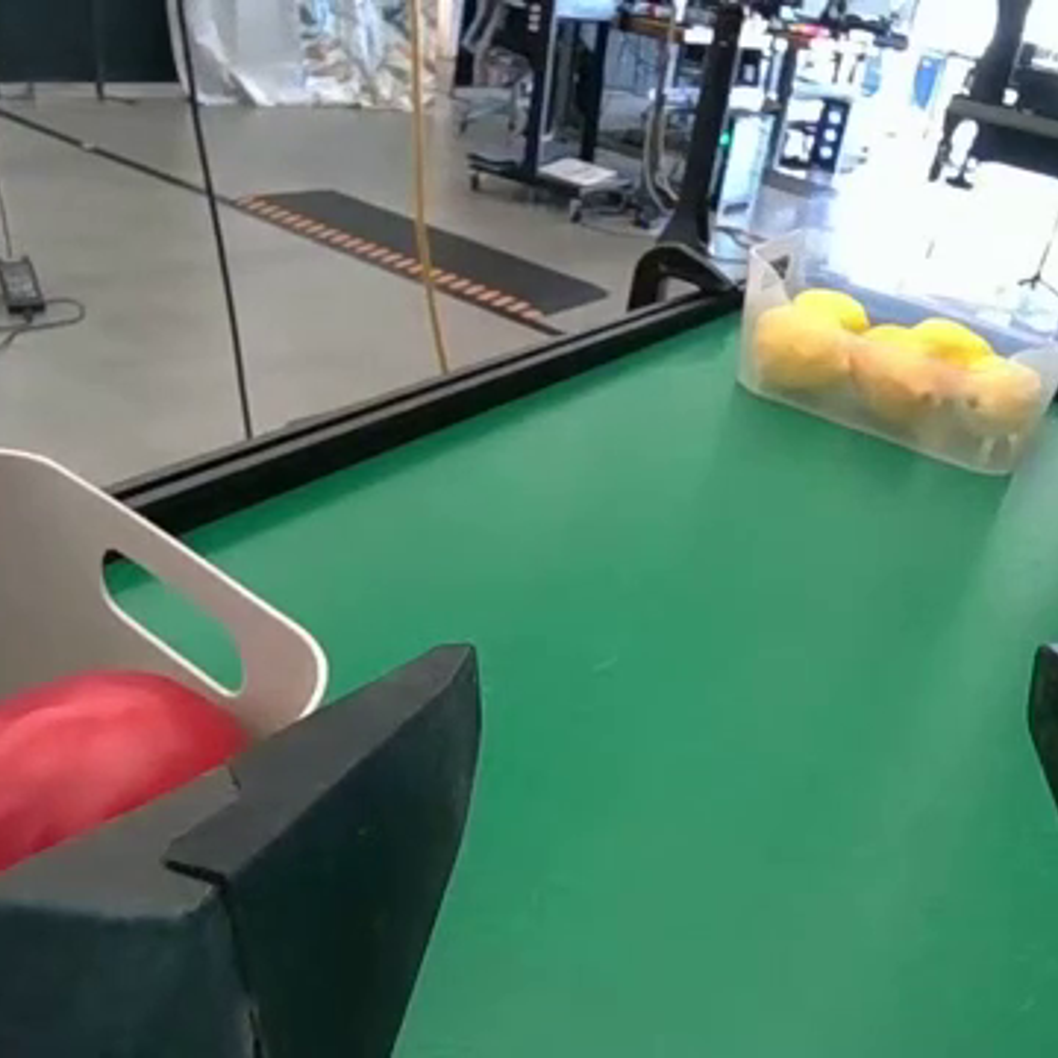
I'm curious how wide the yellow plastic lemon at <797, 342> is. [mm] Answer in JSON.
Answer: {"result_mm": 55}
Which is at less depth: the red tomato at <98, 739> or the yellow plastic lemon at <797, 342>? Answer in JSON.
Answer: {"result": "red tomato"}
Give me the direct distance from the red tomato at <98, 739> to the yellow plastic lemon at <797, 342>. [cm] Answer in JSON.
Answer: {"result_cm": 45.2}
